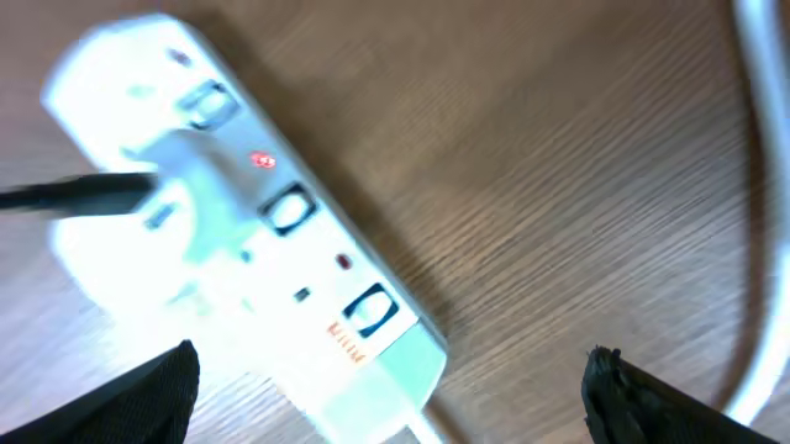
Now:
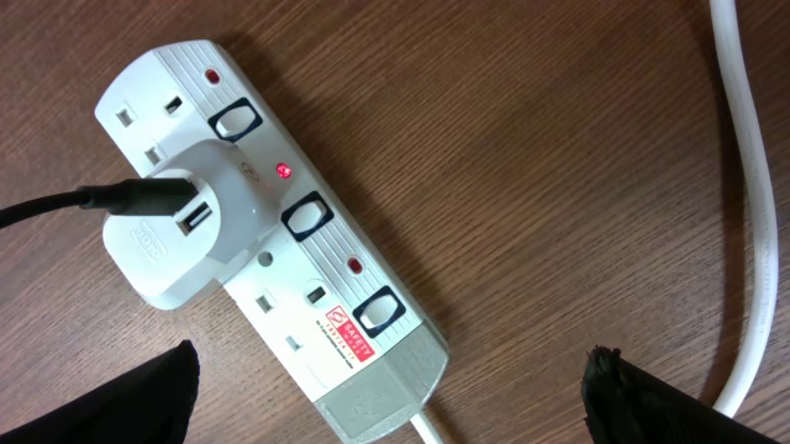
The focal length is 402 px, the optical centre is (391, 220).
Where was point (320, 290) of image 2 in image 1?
[306, 289]
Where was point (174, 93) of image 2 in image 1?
[136, 76]
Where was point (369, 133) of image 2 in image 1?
[356, 116]
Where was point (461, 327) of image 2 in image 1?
[460, 323]
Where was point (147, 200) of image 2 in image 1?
[103, 198]
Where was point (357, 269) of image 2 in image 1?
[346, 265]
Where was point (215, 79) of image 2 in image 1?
[183, 60]
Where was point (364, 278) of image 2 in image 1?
[354, 274]
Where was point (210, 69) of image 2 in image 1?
[177, 49]
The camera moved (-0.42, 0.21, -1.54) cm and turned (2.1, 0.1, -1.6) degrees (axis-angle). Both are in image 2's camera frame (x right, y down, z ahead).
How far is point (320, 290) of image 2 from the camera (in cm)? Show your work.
Same point in image 1: (306, 289)
Lens distortion: small
Corrected for the turn = (306, 289) rotated by (-2.1, -0.1, 1.6) degrees = (303, 302)
Disparity in x = 303 - 320 = -17 px
Pixels from centre = 303 - 391 = -88 px
Depth = (focal length · move right - pixels from centre · move ahead) / disparity = (402 · (-0.42) - (-88) · (-1.54)) / (-17) = (-168.84 - 135.52) / (-17) = -304.36 / (-17) = 17.9 cm
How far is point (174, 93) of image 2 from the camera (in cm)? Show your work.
Same point in image 1: (136, 76)
Lens distortion: small
Corrected for the turn = (136, 76) rotated by (-2.1, -0.1, 1.6) degrees = (142, 85)
Disparity in x = 142 - 174 = -32 px
Pixels from centre = 142 - 391 = -249 px
Depth = (focal length · move right - pixels from centre · move ahead) / disparity = (402 · (-0.42) - (-249) · (-1.54)) / (-32) = (-168.84 - 383.46) / (-32) = -552.3 / (-32) = 17.3 cm
